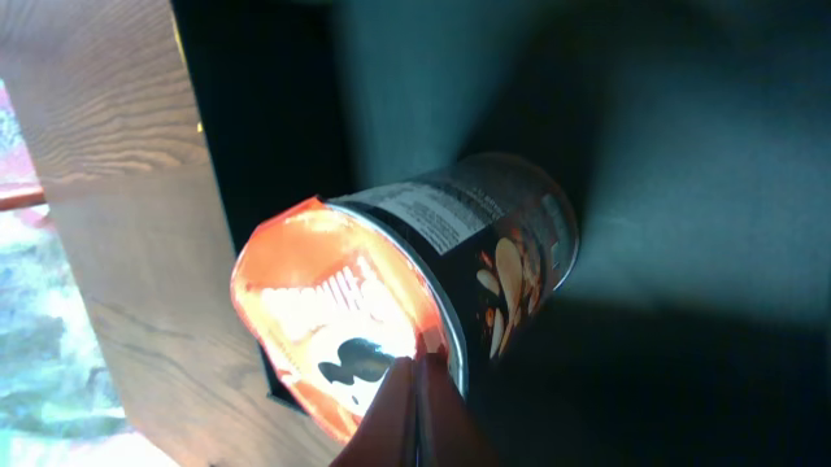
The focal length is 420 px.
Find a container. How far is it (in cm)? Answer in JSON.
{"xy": [410, 267], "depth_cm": 9.1}
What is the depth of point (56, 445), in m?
0.907
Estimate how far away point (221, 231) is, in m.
0.347
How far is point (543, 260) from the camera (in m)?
0.135
